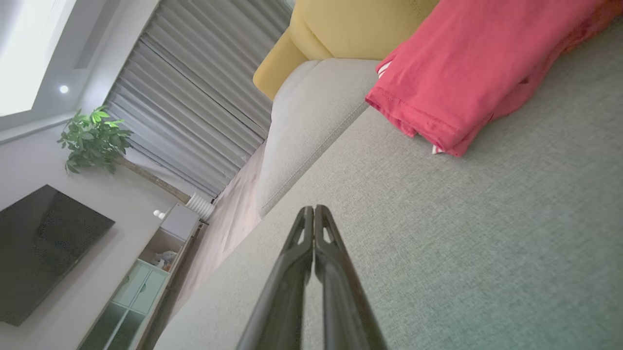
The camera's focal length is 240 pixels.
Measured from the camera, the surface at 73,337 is 1.70 meters away.
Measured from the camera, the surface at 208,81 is 3.32 meters away.
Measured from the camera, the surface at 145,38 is 2.99 meters away.
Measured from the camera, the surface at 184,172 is 3.91 meters away.
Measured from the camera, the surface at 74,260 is 2.00 meters away.
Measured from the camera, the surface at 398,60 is 0.25 meters away.
